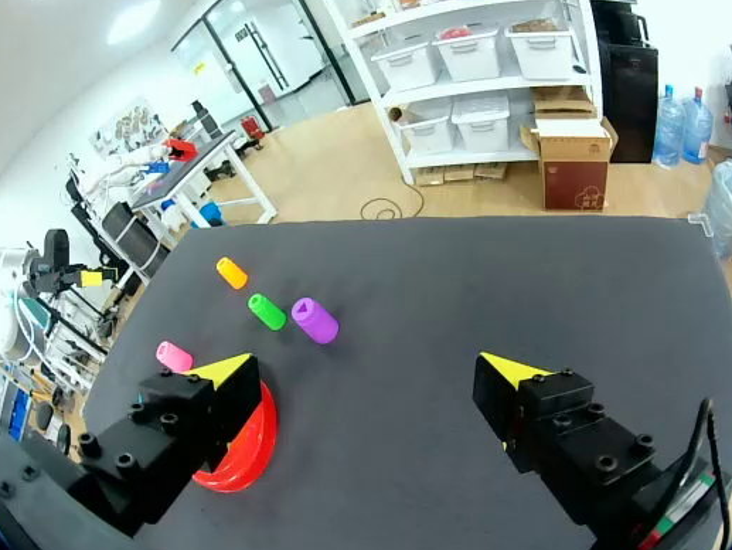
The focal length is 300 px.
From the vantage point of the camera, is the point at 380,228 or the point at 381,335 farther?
the point at 380,228

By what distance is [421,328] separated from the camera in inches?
12.65

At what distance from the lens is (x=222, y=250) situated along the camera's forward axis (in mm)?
622

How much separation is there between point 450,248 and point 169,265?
0.749m

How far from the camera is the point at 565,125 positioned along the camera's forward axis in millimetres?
982

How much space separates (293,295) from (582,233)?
1.340 feet

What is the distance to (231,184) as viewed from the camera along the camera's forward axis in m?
3.171

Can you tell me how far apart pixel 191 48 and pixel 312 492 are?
5.631 meters

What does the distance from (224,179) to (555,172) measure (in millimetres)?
3682

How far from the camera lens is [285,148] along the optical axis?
3280 mm

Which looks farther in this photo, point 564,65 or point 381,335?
point 564,65

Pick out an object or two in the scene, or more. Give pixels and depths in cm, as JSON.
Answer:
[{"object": "purple cylinder", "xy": [315, 321], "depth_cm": 33.8}]

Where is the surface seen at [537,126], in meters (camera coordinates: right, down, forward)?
(0.762, -0.650, 1.055)

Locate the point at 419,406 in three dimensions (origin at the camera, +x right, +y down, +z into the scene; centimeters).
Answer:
(5.1, 12.8, 26.8)

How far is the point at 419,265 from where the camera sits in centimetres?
37.6

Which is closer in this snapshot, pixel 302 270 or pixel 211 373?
pixel 211 373

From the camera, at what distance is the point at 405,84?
1.295m

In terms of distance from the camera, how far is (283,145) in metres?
3.392
